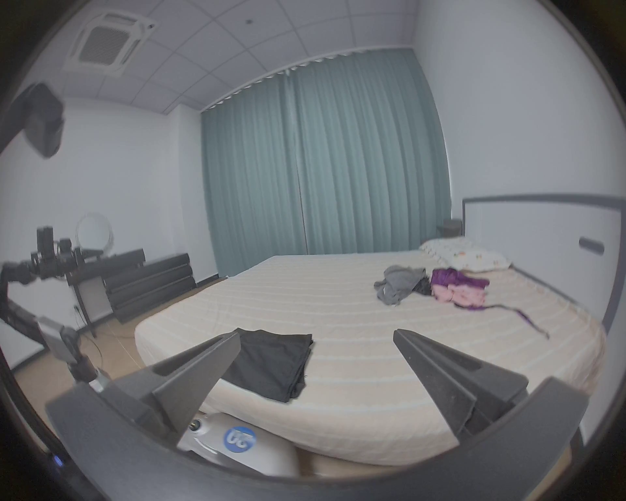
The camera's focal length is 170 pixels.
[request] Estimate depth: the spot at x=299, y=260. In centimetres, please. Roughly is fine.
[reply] Maybe 159 centimetres.
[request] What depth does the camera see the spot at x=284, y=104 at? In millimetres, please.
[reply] Looks like 1720 millimetres.
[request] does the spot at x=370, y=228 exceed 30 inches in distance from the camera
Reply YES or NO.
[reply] YES
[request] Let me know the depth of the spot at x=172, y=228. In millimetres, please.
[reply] Its depth is about 2135 millimetres.
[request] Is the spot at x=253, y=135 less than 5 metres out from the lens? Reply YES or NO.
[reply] YES
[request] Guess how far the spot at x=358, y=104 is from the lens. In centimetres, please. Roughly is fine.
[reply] About 151 centimetres from the camera.
